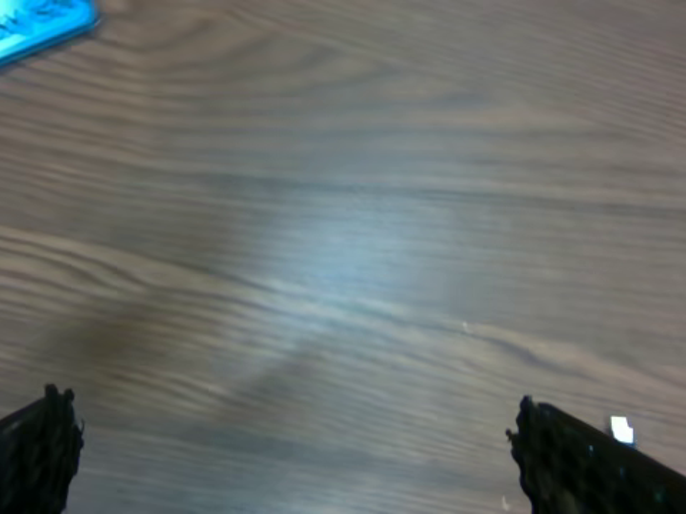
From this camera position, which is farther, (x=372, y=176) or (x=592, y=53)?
(x=592, y=53)

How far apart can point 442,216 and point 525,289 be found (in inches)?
2.26

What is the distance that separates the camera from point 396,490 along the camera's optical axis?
0.226 meters

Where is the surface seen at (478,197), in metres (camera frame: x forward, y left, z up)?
(0.246, -0.069, 0.031)

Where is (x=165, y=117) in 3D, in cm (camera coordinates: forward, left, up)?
(21.8, 8.6, 6.8)

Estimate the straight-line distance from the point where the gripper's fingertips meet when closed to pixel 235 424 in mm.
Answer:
133

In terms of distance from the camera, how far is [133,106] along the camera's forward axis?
0.215 metres

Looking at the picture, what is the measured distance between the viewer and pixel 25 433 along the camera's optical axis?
0.074 m

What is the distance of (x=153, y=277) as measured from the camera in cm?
21.1

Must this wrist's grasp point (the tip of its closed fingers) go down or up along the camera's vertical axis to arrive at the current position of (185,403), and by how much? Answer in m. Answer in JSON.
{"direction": "down", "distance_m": 0.034}

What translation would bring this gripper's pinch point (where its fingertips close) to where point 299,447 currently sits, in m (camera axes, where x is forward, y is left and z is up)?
(0.124, 0.011, -0.057)

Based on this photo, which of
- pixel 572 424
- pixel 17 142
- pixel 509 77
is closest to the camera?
pixel 572 424

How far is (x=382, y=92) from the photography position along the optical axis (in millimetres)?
241

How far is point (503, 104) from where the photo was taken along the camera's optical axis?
9.99 inches

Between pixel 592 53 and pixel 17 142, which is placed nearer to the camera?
pixel 17 142

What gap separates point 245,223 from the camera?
0.222 m

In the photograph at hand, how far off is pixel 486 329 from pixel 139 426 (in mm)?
174

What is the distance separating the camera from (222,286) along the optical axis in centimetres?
21.7

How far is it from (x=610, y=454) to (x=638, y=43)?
0.278 m

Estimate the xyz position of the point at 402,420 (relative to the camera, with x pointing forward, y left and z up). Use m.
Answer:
(0.229, -0.028, -0.080)

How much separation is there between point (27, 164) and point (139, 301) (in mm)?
83

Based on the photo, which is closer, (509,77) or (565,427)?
(565,427)

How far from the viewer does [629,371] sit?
25.5 cm

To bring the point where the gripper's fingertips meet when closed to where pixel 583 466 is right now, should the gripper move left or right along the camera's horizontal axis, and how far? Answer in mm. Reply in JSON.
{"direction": "right", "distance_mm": 49}

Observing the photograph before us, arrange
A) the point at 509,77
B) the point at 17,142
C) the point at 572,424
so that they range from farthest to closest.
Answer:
the point at 509,77 > the point at 17,142 > the point at 572,424

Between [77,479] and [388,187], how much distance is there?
0.656 feet

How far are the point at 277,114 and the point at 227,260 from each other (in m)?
0.077
